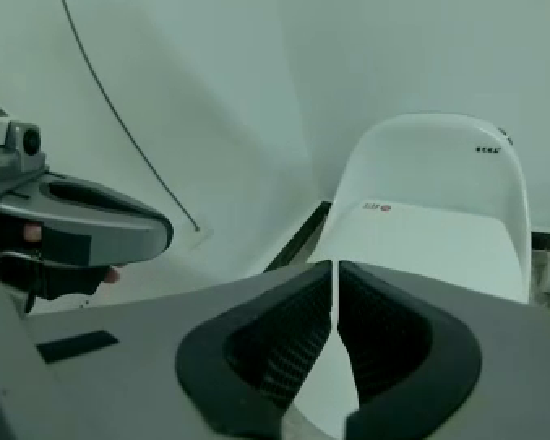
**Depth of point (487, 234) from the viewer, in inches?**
I'd say 13.5 in.

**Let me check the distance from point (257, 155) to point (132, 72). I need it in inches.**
I get 17.6 in.

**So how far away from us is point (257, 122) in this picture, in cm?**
Close to 77.1 cm.

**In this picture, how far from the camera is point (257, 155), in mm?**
Its depth is about 808 mm.

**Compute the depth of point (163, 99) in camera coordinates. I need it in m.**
About 0.534 m.

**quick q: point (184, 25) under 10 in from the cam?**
no

